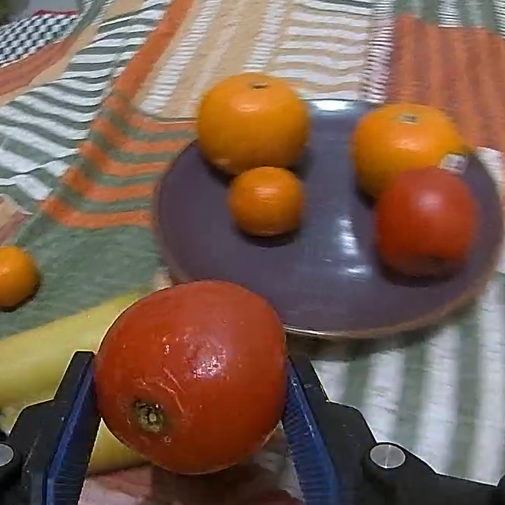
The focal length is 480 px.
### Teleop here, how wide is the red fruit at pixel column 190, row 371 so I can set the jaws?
about 4.3cm

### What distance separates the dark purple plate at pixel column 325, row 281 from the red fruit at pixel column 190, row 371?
about 14.0cm

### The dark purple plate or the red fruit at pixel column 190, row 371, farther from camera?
the dark purple plate

